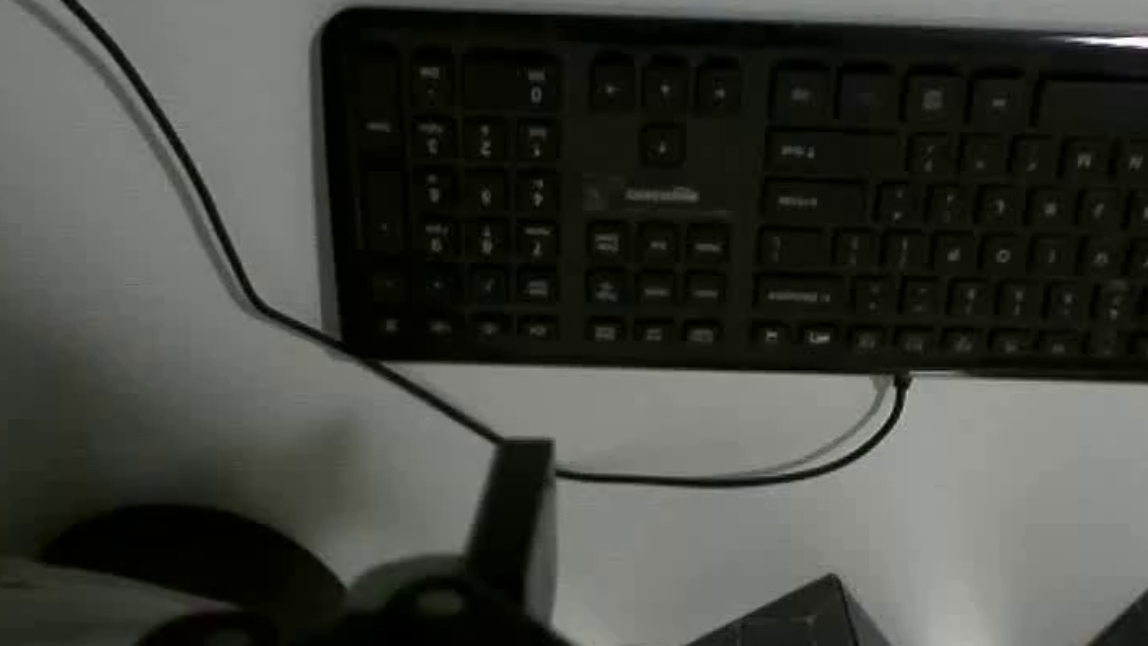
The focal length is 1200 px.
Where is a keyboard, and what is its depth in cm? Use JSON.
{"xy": [644, 193], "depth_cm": 44.2}
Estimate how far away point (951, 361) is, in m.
0.479
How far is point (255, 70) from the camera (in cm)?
43.6
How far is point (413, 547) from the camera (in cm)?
55.3
